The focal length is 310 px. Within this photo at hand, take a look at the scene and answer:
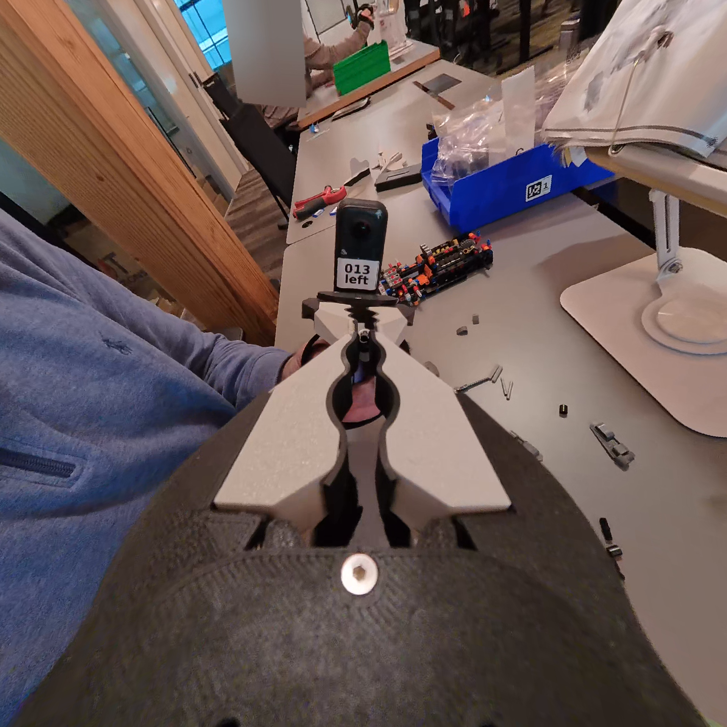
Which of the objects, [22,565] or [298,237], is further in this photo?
[298,237]

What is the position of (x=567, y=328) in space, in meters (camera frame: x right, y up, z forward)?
(0.253, 0.044, 0.379)

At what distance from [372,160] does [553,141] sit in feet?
2.481

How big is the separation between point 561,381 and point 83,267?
1.764 feet

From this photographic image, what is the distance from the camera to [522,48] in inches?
122.87

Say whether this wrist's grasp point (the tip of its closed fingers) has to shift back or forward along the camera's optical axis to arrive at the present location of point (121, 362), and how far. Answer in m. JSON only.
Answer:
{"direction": "forward", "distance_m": 0.147}

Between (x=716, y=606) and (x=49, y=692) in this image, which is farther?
(x=716, y=606)

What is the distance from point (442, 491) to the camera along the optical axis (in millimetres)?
66

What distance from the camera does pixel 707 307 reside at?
12.73 inches

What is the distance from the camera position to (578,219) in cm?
48.5

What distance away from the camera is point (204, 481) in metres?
0.068

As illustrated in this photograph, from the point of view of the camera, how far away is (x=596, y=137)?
288 millimetres

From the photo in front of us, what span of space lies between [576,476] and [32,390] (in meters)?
0.466

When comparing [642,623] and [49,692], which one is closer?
[49,692]

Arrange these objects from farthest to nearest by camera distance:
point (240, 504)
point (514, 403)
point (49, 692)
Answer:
1. point (514, 403)
2. point (240, 504)
3. point (49, 692)

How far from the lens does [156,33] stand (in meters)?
3.579

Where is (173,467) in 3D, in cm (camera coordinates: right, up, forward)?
(-19.8, -10.8, 31.7)

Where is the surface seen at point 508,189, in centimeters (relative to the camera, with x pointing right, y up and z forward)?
(24.1, 29.0, 50.7)

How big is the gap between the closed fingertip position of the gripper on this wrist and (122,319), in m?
0.341

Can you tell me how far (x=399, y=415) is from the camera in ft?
0.286

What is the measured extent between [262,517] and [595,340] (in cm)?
42.0

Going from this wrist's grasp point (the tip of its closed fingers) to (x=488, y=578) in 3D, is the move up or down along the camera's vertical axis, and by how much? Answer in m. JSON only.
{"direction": "down", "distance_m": 0.049}

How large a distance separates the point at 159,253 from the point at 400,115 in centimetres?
102.2

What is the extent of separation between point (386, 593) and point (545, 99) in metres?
0.605

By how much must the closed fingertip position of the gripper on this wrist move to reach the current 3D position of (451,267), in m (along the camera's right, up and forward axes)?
(0.140, 0.138, 0.332)

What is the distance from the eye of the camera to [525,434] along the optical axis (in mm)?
324

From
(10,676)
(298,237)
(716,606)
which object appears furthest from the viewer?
(298,237)
